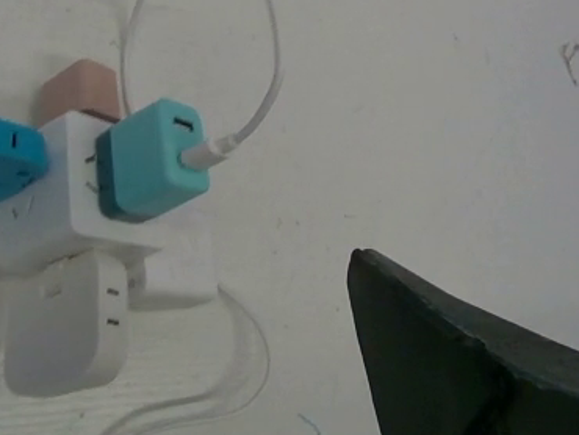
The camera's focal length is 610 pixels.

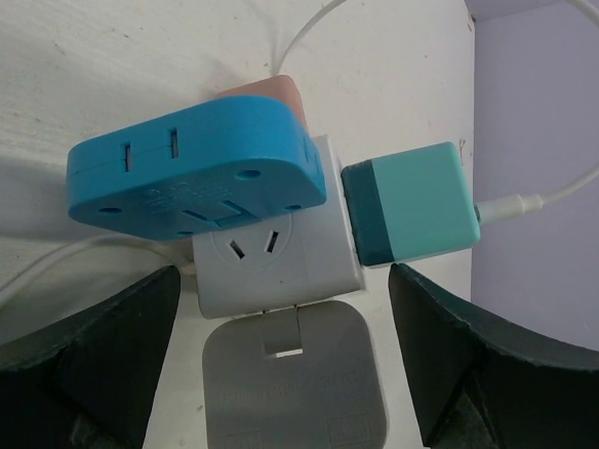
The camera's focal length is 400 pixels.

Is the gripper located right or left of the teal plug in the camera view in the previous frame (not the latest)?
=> right
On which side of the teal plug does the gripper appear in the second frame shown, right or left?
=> left
